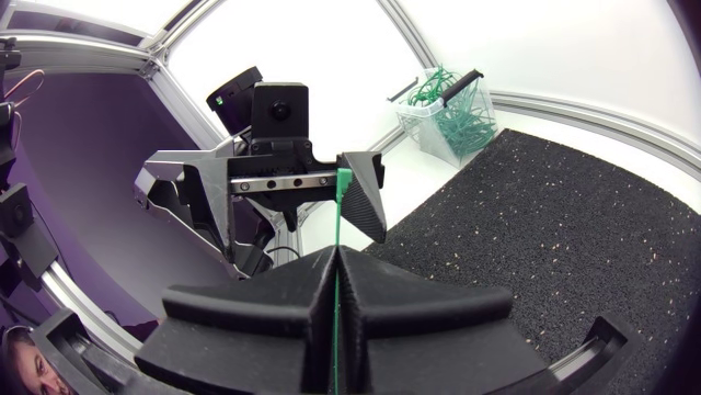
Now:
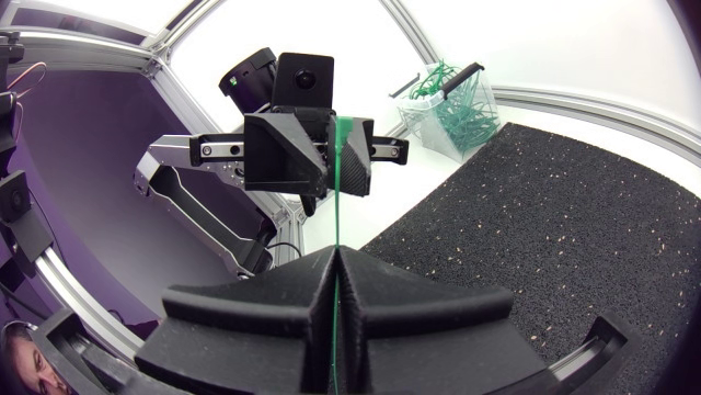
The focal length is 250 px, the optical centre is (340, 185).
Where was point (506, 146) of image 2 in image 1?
[503, 153]
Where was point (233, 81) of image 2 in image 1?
moved
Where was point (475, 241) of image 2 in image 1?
[472, 248]
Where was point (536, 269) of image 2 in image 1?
[531, 275]
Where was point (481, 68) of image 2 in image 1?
[480, 76]
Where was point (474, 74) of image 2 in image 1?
[473, 81]
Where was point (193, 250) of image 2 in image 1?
[189, 250]
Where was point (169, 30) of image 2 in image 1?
[167, 30]
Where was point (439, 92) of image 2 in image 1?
[439, 100]
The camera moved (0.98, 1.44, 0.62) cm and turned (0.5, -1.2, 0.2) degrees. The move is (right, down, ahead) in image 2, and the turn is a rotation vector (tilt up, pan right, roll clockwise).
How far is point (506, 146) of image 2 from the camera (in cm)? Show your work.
In image 1: (503, 153)
Lens distortion: too large to triangulate
Depth ≈ 41.5 cm
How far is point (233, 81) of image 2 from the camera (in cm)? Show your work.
In image 1: it moved, so can't triangulate
Depth ≈ 21.3 cm
